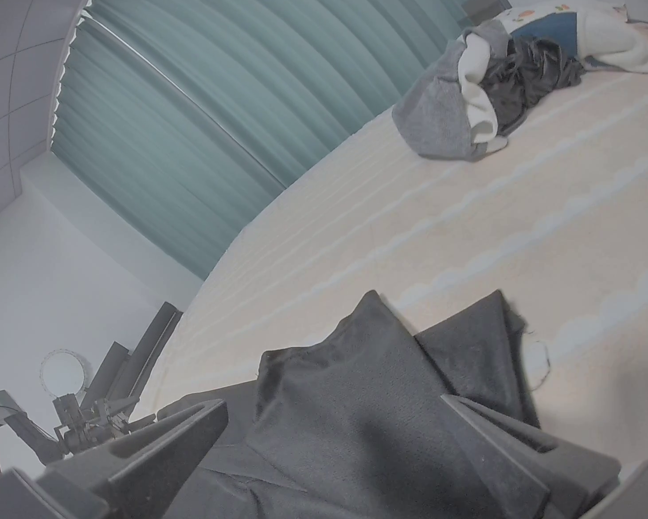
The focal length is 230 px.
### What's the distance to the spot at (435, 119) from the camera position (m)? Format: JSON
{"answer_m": 0.26}

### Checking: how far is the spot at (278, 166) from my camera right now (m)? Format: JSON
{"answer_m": 1.60}

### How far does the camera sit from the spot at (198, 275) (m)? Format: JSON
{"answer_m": 2.53}

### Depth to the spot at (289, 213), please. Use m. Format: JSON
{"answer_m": 0.74}

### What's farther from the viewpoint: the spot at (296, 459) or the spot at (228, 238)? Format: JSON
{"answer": "spot at (228, 238)"}

